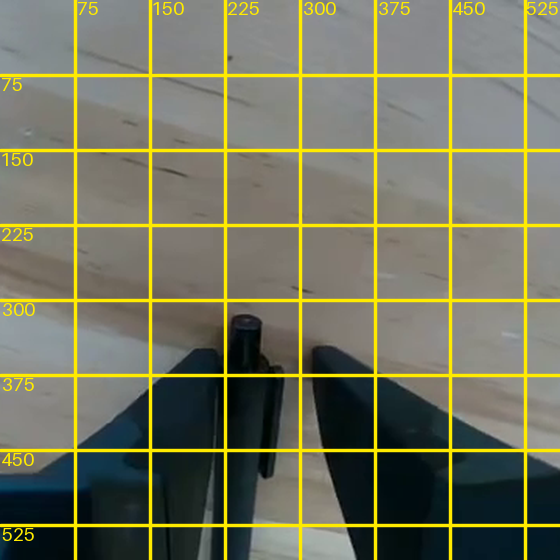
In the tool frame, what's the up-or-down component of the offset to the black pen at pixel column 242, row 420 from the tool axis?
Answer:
down by 4 millimeters
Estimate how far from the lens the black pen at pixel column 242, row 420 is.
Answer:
about 98 millimeters
